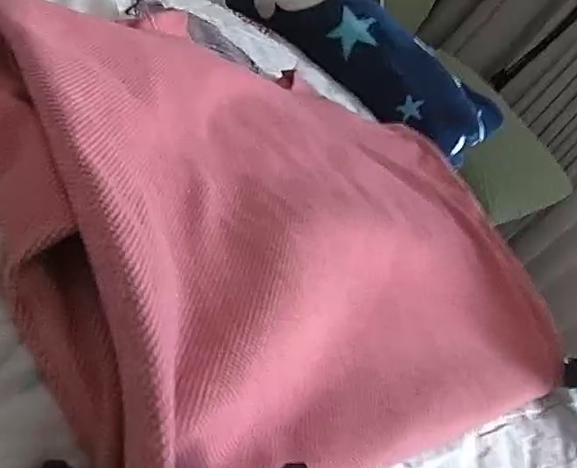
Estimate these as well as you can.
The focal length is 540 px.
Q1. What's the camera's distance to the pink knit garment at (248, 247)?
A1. approximately 17.8 cm

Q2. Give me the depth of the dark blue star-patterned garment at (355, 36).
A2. approximately 52.1 cm

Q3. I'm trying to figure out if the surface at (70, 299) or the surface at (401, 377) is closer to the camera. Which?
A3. the surface at (70, 299)

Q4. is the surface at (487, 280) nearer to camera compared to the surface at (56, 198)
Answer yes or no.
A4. no

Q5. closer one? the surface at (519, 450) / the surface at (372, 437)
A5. the surface at (372, 437)

